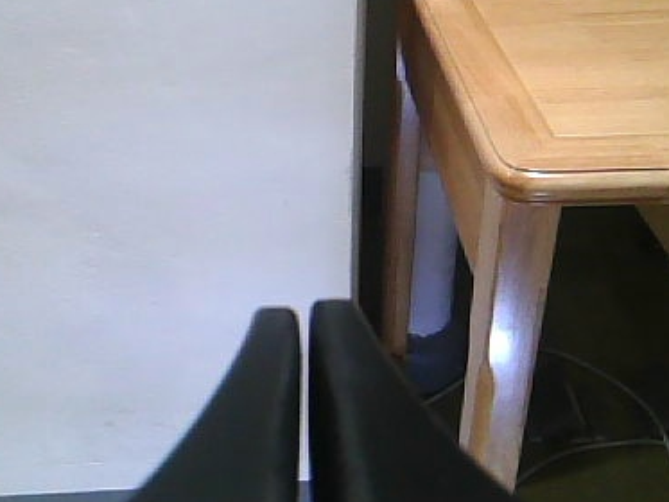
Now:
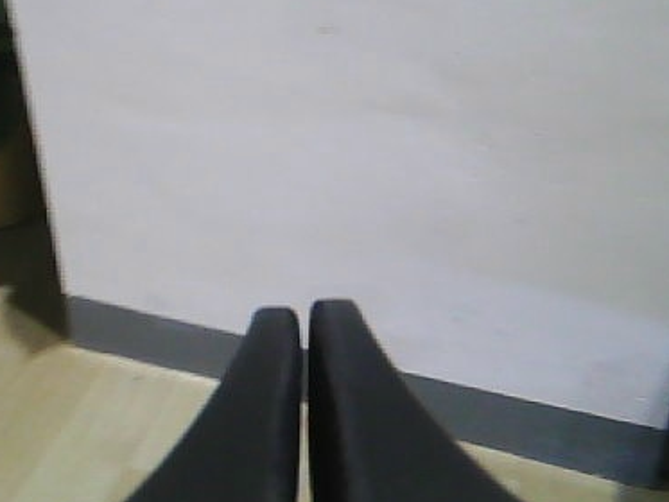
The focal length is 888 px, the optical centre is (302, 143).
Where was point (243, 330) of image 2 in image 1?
out of view
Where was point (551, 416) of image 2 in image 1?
hidden
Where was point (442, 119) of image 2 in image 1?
[39, 208]
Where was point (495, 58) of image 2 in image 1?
[84, 131]
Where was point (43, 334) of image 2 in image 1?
out of view
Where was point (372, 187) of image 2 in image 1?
out of view
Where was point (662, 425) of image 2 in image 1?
hidden
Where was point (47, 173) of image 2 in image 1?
out of view
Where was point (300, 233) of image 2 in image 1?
out of view
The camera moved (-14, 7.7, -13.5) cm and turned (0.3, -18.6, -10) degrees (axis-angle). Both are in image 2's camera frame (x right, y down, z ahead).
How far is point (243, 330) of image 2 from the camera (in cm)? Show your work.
Same point in image 1: out of view, so can't triangulate
Depth by eye ~ 134.5 cm
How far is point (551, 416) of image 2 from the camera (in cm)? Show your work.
Same point in image 1: hidden, so can't triangulate
Depth by eye ~ 123.5 cm
